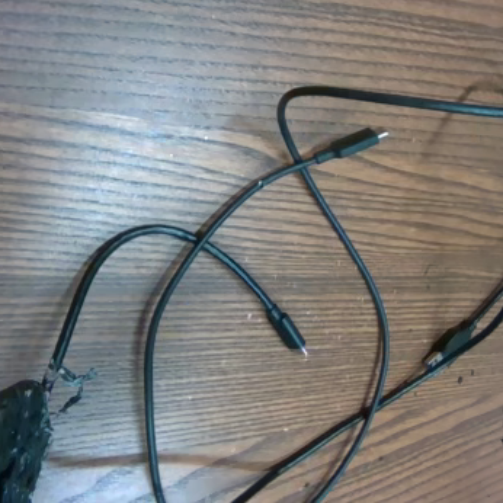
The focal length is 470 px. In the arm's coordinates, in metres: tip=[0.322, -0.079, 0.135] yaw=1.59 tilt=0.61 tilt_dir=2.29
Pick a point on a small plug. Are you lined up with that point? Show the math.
Small plug: at (364, 138)
Going straight down, the gripper lands at: (136, 290)
Gap right in the image ≈ 0.128 m
Gap up in the image ≈ 0.080 m
Image right, in the arm's axes = (cos(yaw), sin(yaw)) = (cos(1.59), sin(1.59)) = (-0.019, 1.000)
Image up, in the arm's axes = (-sin(yaw), cos(yaw)) = (-1.000, -0.019)
Move = gap right * image right + gap up * image up = 0.128 * (-0.019, 1.000) + 0.080 * (-1.000, -0.019) = (-0.082, 0.126) m
Goal = tip + move = (0.322, -0.079) + (-0.082, 0.126) = (0.240, 0.047) m
Length of the move = sqrt((-0.082)^2 + 0.126^2) = 0.150 m
Lined up (within 0.02 m)? 0.150 >= 0.02, so no
